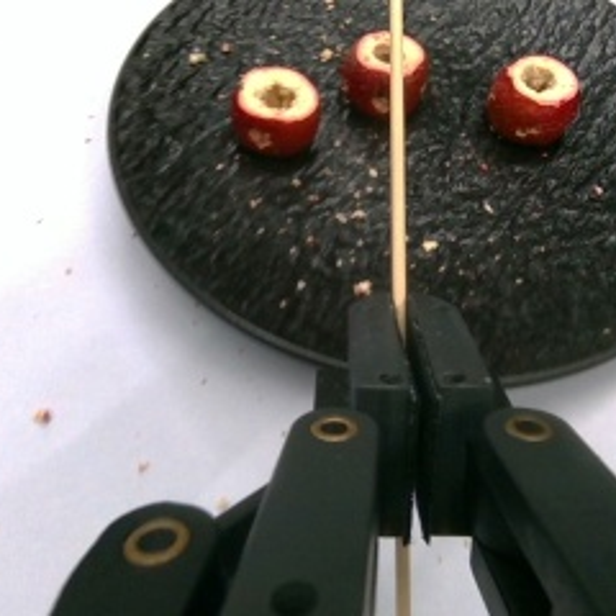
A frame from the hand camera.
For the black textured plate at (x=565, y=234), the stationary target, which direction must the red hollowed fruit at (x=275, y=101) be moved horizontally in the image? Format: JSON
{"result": "right"}

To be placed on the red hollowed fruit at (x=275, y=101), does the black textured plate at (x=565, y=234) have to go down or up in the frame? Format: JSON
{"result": "up"}

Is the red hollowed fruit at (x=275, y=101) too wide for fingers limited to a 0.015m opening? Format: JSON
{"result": true}

